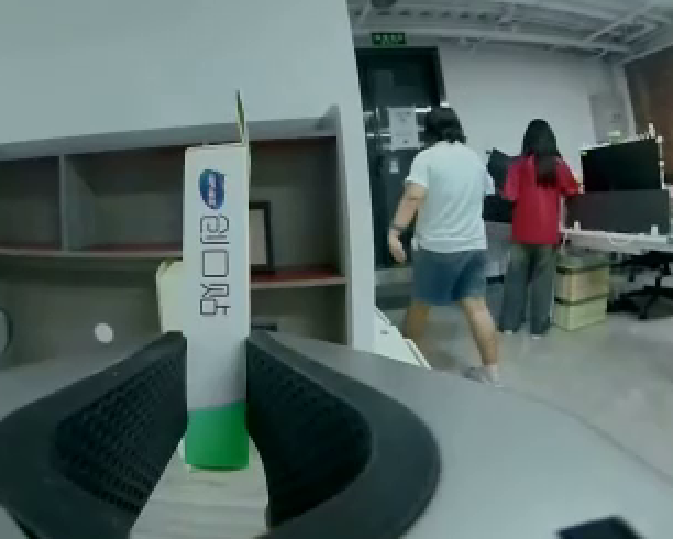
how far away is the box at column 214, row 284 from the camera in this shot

About 105 mm.

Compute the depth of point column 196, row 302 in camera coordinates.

About 104 mm.

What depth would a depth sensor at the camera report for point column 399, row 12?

About 2702 mm.

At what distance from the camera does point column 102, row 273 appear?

About 666 mm.

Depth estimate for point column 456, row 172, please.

About 1770 mm.

